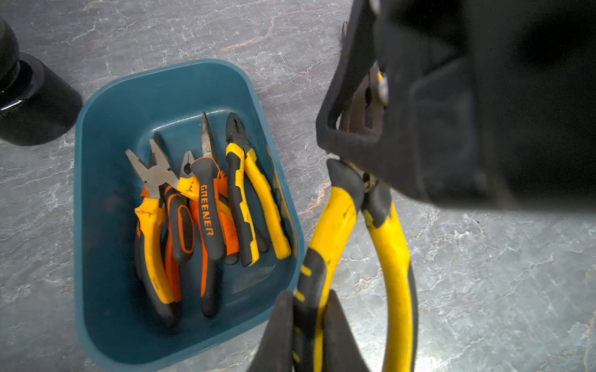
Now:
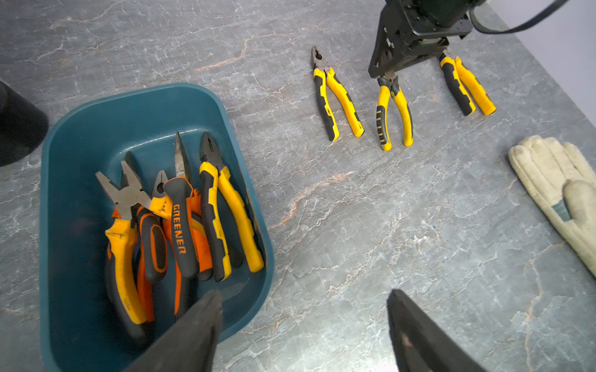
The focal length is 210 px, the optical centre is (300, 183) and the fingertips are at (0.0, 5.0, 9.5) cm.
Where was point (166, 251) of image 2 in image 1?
[193, 233]
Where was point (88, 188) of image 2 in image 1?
[118, 166]
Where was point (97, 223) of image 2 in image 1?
[127, 201]
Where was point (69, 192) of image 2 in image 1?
[101, 168]
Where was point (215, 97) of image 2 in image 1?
[243, 74]
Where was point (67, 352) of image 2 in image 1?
[99, 325]
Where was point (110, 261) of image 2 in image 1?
[139, 239]
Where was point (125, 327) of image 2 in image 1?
[153, 306]
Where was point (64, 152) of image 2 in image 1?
[96, 129]
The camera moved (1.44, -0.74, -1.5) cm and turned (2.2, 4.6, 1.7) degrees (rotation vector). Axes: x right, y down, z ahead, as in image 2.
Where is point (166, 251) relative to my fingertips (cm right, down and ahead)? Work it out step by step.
Match in image 1: (193, 233)
Lens distortion: small
Without the rotation = (193, 233) rotated by (-2.2, -4.6, -1.7) degrees = (171, 248)
Parallax in x = 171 − 166 = 5 px, too small to triangulate
Depth ≈ 20.2 cm
Right of the camera ≈ -12.9 cm
Down from the camera ≈ 6.2 cm
From the fingertips = (right, down, depth) − fingertips = (-12.9, 6.2, 20.2) − (0.0, 5.0, 9.5) = (-12.9, 1.2, 10.7) cm
Would the fingertips close on that exact spot? no
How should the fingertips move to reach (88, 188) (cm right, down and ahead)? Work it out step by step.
Match in image 1: (118, 166)
Lens distortion: small
Without the rotation = (118, 166) rotated by (-2.2, -4.6, -1.7) degrees = (86, 179)
Parallax in y = 179 − 188 = -9 px, too small to triangulate
Depth ≈ 21.4 cm
Right of the camera ≈ -21.8 cm
Down from the camera ≈ 0.6 cm
From the fingertips = (right, down, depth) − fingertips = (-21.8, 0.6, 21.4) − (0.0, 5.0, 9.5) = (-21.8, -4.4, 11.9) cm
Would the fingertips close on that exact spot? no
